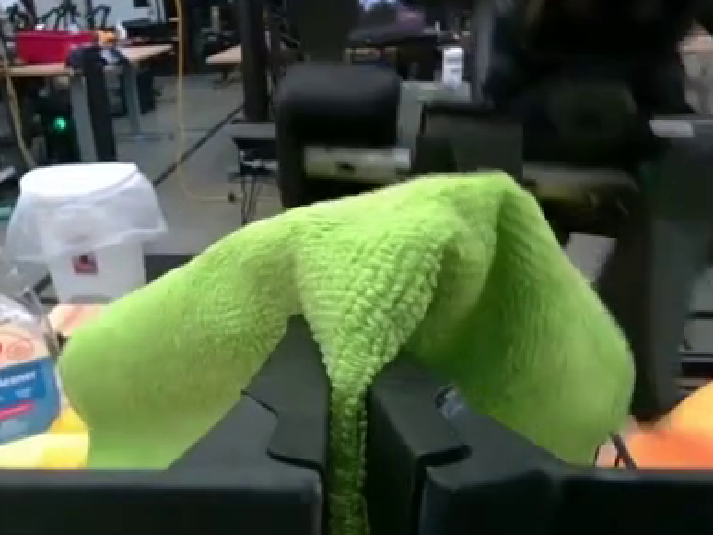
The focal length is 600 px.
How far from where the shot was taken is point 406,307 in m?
0.090

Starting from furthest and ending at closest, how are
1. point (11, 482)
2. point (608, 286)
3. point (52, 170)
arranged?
point (52, 170), point (608, 286), point (11, 482)

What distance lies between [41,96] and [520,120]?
4.963 metres

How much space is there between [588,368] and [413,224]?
1.75 inches

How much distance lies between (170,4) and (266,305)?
580.4 cm

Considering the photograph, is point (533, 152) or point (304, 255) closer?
point (304, 255)

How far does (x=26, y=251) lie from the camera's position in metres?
2.246

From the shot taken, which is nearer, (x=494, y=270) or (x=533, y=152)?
(x=494, y=270)

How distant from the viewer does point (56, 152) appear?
4435 millimetres

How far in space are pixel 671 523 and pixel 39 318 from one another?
539 millimetres

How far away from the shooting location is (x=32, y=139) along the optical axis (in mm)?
4355

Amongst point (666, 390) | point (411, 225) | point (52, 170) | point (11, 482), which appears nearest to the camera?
point (11, 482)

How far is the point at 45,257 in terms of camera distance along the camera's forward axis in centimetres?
222.4

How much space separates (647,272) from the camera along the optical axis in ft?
0.540

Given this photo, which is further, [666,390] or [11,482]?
[666,390]

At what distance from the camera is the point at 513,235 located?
10.8 cm

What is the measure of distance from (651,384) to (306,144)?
0.390 ft

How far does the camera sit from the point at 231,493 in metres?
0.035

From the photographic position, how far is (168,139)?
5058 millimetres

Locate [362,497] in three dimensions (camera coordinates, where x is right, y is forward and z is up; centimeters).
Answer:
(0.0, 8.4, -3.2)

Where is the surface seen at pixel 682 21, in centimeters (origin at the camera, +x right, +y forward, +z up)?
(9.2, 18.1, 7.1)

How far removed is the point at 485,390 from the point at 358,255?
0.131ft

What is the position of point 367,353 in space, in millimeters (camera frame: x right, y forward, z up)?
(1, 86, -12)
